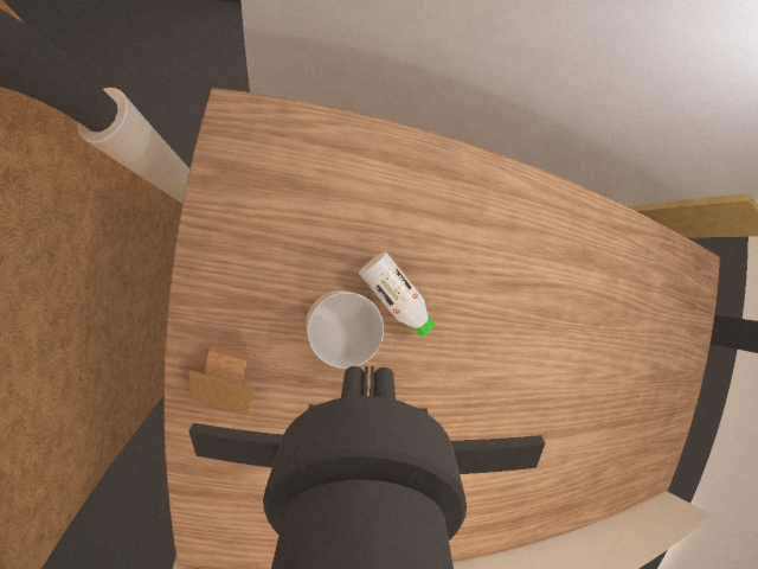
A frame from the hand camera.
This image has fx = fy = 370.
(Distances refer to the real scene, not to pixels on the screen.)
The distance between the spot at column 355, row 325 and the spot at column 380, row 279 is 84 mm.
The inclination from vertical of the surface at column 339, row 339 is 90°.
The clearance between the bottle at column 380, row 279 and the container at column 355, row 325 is 16 mm.
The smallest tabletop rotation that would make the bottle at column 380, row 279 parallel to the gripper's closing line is 47°.
